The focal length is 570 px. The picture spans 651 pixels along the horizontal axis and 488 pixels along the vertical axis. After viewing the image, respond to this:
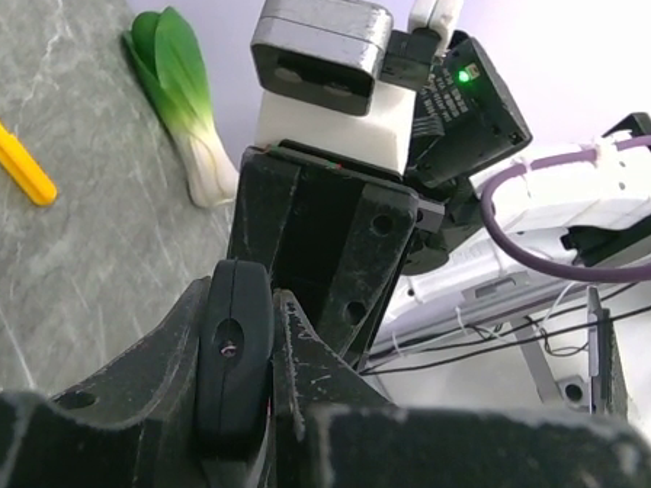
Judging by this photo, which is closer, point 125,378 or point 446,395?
point 125,378

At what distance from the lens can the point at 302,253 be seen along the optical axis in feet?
0.72

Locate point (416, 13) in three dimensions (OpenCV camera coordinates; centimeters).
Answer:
(2.9, -7.5, 18.7)

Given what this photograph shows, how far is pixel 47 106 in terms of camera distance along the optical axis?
46.6cm

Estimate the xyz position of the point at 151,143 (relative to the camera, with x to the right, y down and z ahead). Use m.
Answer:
(-0.192, -0.112, 0.613)

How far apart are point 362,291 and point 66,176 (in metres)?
0.34

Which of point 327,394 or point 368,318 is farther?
point 368,318

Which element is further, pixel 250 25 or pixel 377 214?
pixel 250 25

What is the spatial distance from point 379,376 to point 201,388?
89.6cm

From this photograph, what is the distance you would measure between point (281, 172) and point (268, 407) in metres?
0.12

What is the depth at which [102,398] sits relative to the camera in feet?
0.24

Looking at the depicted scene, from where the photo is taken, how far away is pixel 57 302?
1.284 feet

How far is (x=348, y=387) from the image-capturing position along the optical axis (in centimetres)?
8.5

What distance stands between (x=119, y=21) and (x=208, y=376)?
66.8cm

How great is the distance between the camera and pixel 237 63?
0.76 meters

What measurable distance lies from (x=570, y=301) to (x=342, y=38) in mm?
772

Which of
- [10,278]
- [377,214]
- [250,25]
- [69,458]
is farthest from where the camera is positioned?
[250,25]

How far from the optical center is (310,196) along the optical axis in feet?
0.70

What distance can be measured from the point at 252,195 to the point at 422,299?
14.54 inches

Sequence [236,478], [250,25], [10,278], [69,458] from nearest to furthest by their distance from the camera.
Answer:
[69,458] < [236,478] < [10,278] < [250,25]

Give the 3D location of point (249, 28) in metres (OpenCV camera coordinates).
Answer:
(-0.101, -0.285, 0.737)

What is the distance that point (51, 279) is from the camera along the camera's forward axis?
39.5 centimetres

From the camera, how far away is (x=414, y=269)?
352mm
